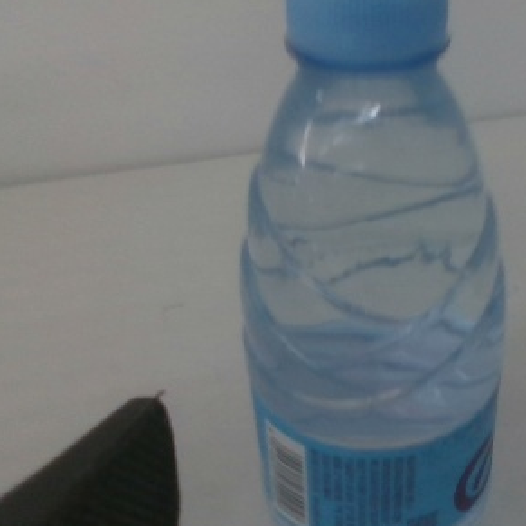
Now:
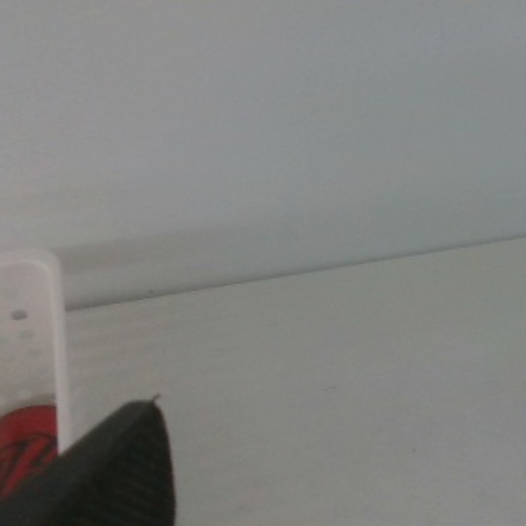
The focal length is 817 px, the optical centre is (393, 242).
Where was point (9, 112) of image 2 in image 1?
out of view
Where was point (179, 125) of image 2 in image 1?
out of view
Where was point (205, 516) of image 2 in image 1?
out of view
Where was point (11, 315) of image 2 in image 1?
out of view
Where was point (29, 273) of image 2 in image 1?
out of view
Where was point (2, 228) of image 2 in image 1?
out of view
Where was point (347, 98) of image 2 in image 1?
out of view
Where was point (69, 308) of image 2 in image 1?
out of view
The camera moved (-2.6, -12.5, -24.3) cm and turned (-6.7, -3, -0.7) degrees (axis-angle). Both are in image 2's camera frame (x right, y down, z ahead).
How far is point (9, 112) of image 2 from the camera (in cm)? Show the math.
Same point in image 1: out of view, so can't triangulate
Estimated depth ~ 50.1 cm
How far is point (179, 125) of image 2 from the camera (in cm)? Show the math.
Same point in image 1: out of view, so can't triangulate
Estimated depth ~ 53.6 cm
